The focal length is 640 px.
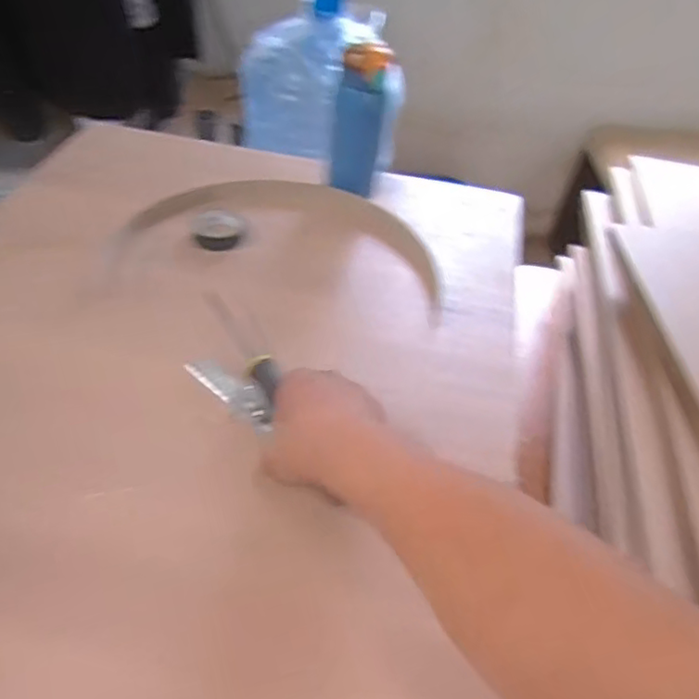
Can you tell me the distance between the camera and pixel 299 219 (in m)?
0.733

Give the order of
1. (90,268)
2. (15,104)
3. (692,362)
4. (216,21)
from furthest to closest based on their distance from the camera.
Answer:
1. (216,21)
2. (15,104)
3. (692,362)
4. (90,268)

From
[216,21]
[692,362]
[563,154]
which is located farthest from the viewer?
[563,154]

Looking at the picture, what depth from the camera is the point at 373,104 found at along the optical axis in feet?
2.335

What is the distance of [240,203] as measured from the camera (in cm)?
74.1

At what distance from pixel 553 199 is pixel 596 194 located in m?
1.078

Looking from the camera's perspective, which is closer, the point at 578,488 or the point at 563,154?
the point at 578,488

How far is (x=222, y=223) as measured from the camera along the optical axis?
2.300ft

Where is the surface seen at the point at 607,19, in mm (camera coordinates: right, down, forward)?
(686, -875, 1690)

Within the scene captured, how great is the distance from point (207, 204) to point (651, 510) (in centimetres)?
57.9

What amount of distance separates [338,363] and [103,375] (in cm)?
21.3

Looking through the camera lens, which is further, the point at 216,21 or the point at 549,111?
the point at 549,111

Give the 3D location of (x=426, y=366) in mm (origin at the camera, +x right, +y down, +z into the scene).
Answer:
(75, 17, 614)

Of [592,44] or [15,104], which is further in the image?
[592,44]

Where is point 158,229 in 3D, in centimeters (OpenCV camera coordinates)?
(-20.7, -13.0, 69.1)

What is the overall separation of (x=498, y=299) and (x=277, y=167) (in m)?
0.333

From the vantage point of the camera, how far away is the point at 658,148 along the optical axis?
189.7cm

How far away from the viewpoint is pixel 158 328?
0.610 metres

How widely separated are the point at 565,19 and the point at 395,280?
140.0cm

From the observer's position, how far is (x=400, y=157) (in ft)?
6.508

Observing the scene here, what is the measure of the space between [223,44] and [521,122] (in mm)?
891

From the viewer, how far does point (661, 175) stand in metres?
1.008

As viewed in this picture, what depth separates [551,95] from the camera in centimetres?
185.5
